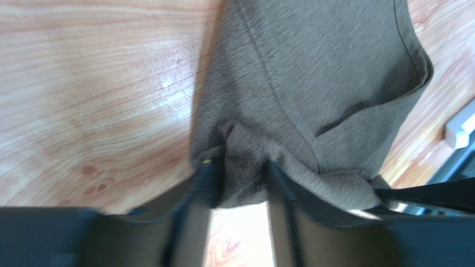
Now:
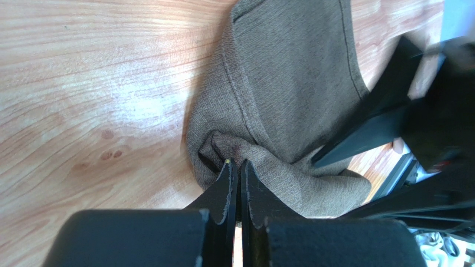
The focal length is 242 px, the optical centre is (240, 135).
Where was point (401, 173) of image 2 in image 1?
[456, 166]
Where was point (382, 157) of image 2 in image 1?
[429, 151]
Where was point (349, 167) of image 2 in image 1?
[381, 168]
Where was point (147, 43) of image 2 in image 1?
[119, 72]
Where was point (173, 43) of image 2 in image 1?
[150, 68]
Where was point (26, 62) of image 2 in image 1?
out of view
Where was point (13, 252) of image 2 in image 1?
out of view
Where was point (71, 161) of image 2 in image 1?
[54, 199]
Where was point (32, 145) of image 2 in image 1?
[12, 189]
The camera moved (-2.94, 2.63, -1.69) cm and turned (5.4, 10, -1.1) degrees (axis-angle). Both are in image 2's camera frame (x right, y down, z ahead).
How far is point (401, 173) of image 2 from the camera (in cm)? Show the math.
Same point in image 1: (456, 166)
Lens distortion: small
With the camera's turn undone = (456, 166) rotated by (-5.4, -10, 1.1) degrees = (392, 188)
Parallax in y = 188 − 173 = 15 px
Pixels from centre = 188 − 135 = 53 px
Depth = (focal length × move down − pixels from centre × move ahead) / parallax = (242 × 2.63 − 53 × (-1.69)) / 15 = (636.46 − (-89.57)) / 15 = 726.03 / 15 = 48.4 cm
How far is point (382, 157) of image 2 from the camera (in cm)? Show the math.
Same point in image 1: (429, 151)
Lens distortion: small
With the camera's turn undone = (429, 151) rotated by (-5.4, -10, 1.1) degrees = (370, 174)
Parallax in y = 174 − 157 = 17 px
Pixels from centre = 174 − 135 = 39 px
Depth = (focal length × move down − pixels from centre × move ahead) / parallax = (242 × 2.63 − 39 × (-1.69)) / 17 = (636.46 − (-65.91)) / 17 = 702.37 / 17 = 41.3 cm
